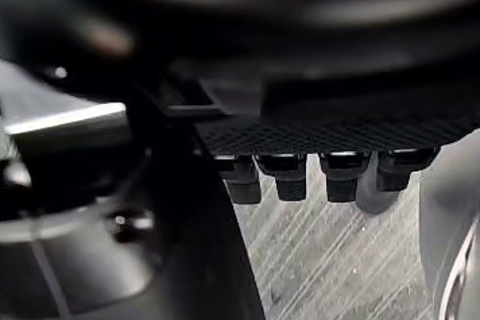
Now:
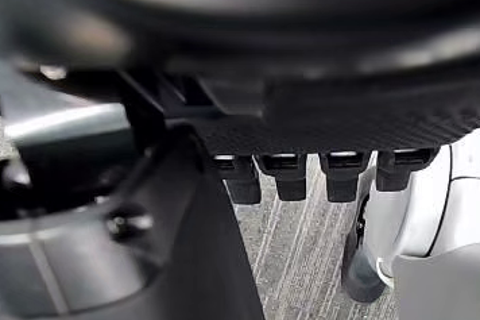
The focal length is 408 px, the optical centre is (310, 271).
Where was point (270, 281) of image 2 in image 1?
hidden
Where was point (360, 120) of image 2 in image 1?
on the gripper
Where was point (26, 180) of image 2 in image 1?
on the gripper
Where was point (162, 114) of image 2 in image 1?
on the gripper
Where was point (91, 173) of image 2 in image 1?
on the gripper
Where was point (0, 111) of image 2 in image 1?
on the gripper
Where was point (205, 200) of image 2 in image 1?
on the gripper
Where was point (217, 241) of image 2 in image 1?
on the gripper
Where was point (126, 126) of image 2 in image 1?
on the gripper
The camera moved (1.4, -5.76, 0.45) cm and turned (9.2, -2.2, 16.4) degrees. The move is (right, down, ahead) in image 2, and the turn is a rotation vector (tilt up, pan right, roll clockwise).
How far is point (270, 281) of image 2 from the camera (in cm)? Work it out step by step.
In image 1: hidden, so can't triangulate
Depth ≈ 62.9 cm
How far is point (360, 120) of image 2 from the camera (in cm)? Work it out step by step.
In image 1: it moves with the camera, so can't triangulate
Depth ≈ 7.0 cm
